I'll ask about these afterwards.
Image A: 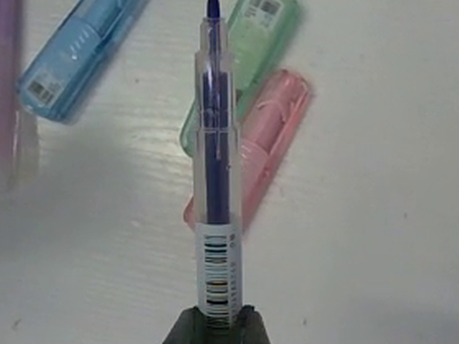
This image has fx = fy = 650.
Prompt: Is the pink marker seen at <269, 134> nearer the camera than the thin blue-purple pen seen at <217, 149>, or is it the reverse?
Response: The thin blue-purple pen

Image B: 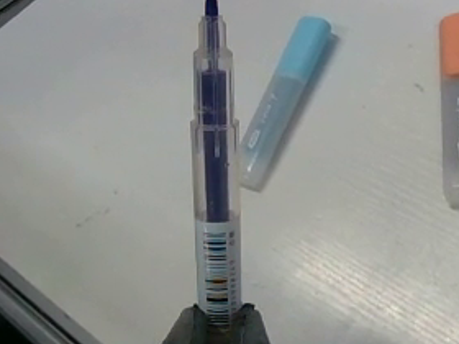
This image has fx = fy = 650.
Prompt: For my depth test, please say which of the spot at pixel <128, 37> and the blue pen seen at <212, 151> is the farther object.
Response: The spot at pixel <128, 37>

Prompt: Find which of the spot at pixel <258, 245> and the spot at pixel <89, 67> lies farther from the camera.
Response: The spot at pixel <89, 67>

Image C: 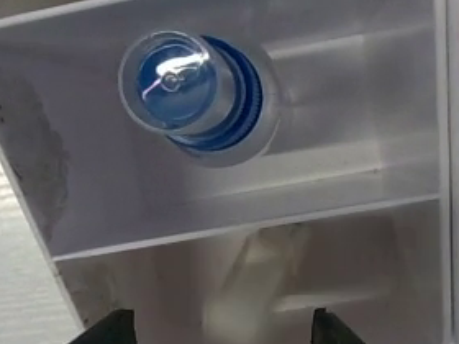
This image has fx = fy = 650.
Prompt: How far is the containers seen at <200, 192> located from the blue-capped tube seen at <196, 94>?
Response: About 13.5 cm

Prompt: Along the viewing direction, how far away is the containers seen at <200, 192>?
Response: About 23.9 cm

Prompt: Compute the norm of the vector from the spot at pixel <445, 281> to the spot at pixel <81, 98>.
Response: About 11.2 cm

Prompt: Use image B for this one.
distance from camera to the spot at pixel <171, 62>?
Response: About 49.2 cm

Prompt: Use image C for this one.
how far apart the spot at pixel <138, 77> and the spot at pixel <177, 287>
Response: About 14.5 cm

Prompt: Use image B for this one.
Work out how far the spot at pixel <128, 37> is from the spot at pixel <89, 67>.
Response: About 4.1 cm

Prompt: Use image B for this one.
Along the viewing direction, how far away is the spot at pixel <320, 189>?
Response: About 38.8 cm

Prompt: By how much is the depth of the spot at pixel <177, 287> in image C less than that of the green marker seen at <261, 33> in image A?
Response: 5.7 cm

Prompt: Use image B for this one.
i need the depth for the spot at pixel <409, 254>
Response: About 34.5 cm

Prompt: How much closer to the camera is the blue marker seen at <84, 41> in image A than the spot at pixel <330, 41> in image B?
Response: 12.2 cm

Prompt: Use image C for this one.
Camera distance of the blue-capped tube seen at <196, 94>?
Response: About 10.6 cm

